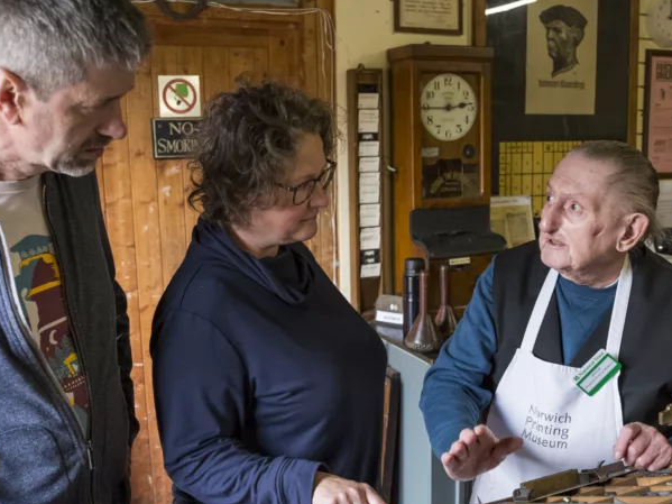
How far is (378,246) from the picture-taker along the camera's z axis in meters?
3.75

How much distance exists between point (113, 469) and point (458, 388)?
0.77 meters

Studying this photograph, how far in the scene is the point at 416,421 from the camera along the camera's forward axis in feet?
9.49

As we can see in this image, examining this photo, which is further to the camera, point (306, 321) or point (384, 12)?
point (384, 12)

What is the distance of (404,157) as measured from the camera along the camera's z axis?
3.64m

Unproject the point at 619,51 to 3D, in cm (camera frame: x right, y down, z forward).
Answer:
(146, -103, 424)

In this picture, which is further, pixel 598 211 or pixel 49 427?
pixel 598 211

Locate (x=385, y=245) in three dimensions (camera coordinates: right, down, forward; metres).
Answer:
(0.22, -0.03, 3.74)

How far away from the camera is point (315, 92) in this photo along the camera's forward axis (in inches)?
143

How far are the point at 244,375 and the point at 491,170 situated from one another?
9.10ft

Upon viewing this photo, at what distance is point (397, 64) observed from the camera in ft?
11.8

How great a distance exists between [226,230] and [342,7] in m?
2.28

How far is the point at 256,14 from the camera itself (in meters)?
3.47

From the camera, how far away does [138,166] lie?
338 cm

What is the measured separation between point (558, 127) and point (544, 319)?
2.56 metres

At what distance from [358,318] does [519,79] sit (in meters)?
2.65

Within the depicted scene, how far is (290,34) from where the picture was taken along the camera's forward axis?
3.57m

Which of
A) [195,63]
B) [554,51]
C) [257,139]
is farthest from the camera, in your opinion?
[554,51]

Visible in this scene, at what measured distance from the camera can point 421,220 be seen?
365 centimetres

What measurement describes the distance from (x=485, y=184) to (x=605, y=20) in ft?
3.76

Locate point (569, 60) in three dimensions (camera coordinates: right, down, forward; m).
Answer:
(1.16, -0.95, 4.12)

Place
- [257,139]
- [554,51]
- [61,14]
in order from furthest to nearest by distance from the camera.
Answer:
1. [554,51]
2. [257,139]
3. [61,14]

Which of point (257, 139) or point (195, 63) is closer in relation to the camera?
point (257, 139)
